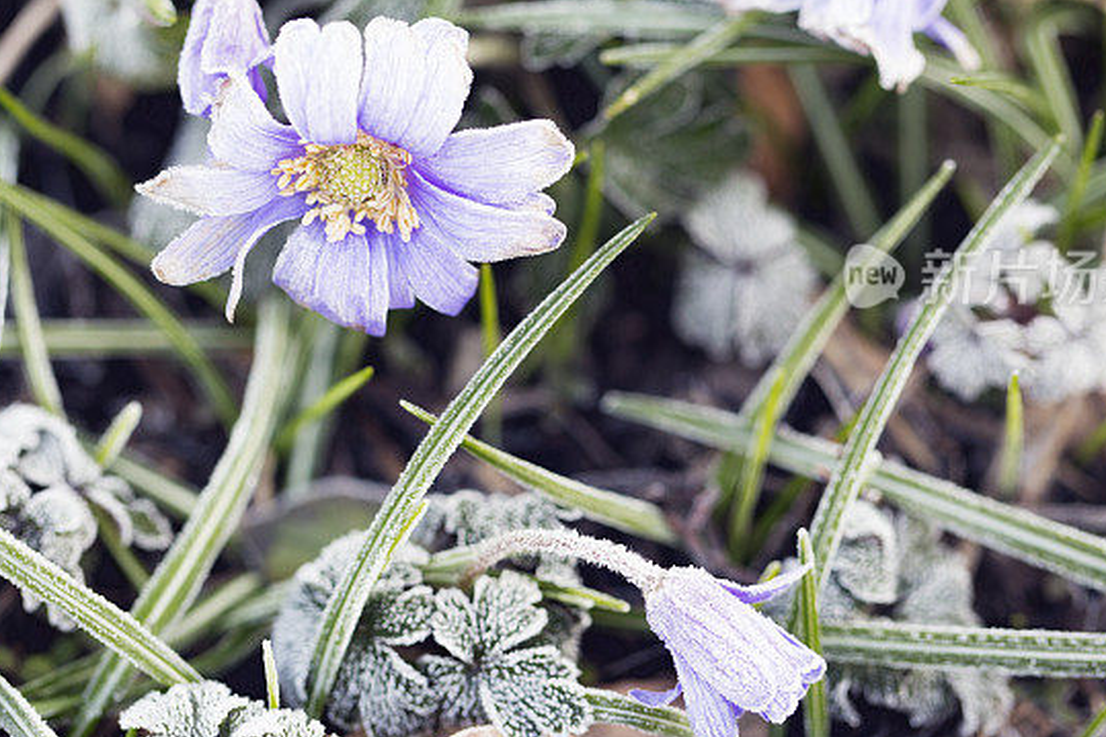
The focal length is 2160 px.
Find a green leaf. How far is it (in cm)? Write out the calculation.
Position in the image: (431, 467)
Opposite edges: (308, 713), (645, 216)
Apparent size = sqrt((645 - 308)**2 + (713 - 216)**2) = 600 px
Actual size ~ 5.2 cm
Distance = focal length * actual size / apparent size = 2160 * 5.2 / 600 = 18.7 cm
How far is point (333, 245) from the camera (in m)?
0.19
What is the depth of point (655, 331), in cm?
24.1
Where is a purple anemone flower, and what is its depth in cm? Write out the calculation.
Position in the image: (366, 175)
Opposite edges: (144, 191), (571, 159)
Apparent size = sqrt((571 - 144)**2 + (191 - 159)**2) = 428 px
Actual size ~ 3.6 cm
Distance = focal length * actual size / apparent size = 2160 * 3.6 / 428 = 18.2 cm
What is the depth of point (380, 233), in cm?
19.2
